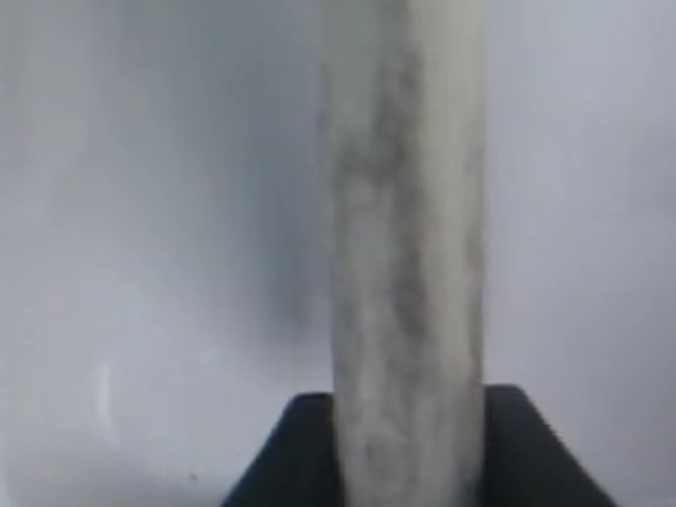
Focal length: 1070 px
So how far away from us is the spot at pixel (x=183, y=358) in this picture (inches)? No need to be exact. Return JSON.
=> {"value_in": 5}
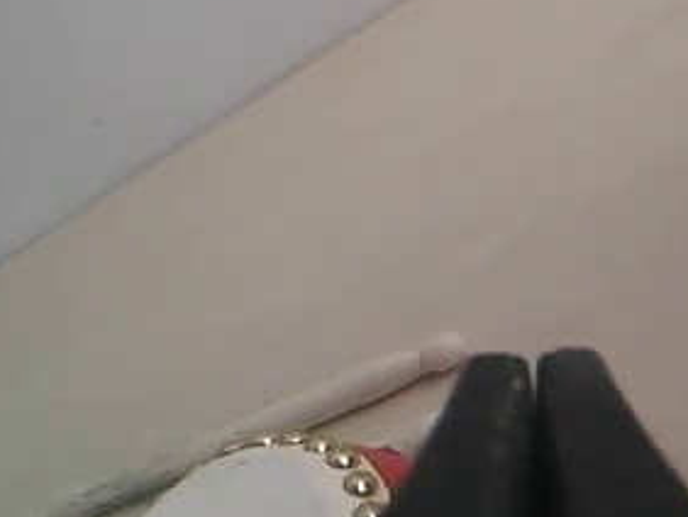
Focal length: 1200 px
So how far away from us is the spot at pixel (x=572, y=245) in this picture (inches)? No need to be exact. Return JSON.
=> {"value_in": 18}
